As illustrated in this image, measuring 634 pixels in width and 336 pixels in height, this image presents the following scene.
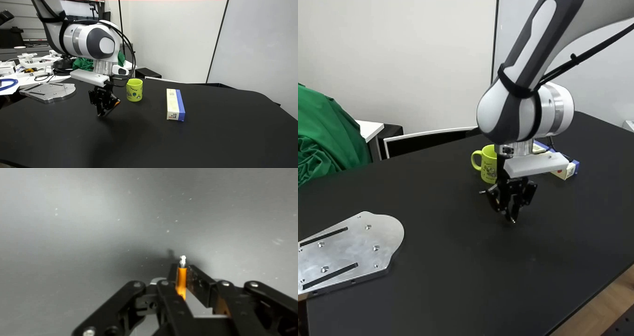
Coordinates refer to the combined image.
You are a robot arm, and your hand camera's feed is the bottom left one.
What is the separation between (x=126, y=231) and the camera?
0.581ft

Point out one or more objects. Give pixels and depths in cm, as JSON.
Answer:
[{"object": "wrench", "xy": [181, 280], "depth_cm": 13.6}]

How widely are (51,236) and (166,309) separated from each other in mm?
135

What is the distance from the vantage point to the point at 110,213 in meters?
0.175

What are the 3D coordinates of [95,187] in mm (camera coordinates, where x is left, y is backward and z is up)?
(50, -172, 60)

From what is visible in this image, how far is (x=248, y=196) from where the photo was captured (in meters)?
0.179

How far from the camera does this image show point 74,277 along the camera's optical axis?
180 mm

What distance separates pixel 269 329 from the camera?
0.104m

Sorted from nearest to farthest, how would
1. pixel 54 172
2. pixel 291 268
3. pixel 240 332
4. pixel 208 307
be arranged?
pixel 240 332 → pixel 208 307 → pixel 54 172 → pixel 291 268

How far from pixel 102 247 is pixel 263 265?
16.4cm

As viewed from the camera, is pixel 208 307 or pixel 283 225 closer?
pixel 208 307

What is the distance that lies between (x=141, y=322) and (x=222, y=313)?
54 millimetres

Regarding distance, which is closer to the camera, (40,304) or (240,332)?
(240,332)

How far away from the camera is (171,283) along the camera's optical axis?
128 mm

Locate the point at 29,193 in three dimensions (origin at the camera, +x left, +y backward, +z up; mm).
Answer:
(110, -170, 53)

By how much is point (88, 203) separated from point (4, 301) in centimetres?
12.6

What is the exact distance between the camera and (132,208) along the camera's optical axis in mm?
175

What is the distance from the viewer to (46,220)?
0.173 meters
